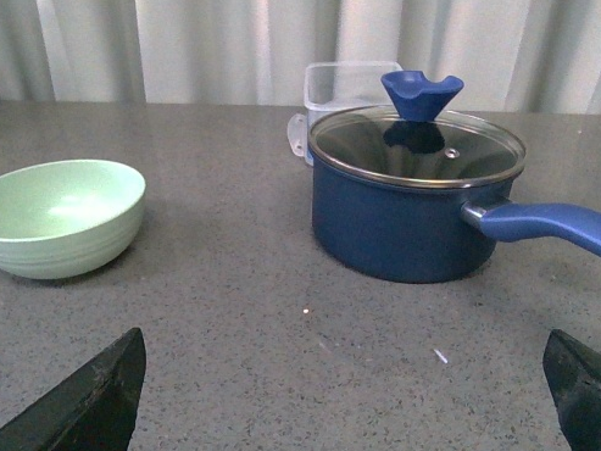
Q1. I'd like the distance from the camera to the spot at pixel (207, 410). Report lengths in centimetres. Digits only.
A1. 27.1

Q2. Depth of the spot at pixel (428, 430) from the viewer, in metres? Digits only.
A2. 0.262

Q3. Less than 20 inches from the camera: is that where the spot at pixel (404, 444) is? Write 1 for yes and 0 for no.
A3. 1

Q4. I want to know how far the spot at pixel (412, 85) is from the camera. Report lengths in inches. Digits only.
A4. 14.7

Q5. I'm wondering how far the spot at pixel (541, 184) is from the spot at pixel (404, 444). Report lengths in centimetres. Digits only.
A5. 39.1

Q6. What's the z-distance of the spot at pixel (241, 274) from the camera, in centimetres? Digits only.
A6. 38.5

